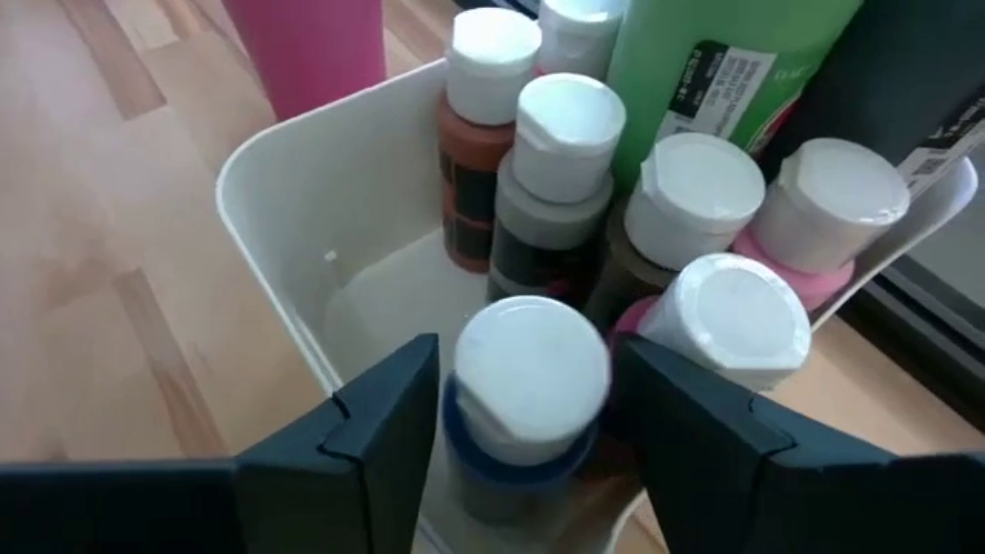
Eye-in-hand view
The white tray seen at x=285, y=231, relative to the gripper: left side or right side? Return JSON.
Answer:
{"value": "left"}
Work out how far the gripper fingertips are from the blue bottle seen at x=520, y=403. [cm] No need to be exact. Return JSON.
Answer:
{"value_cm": 3}
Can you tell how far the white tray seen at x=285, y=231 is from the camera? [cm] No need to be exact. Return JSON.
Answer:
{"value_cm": 16}
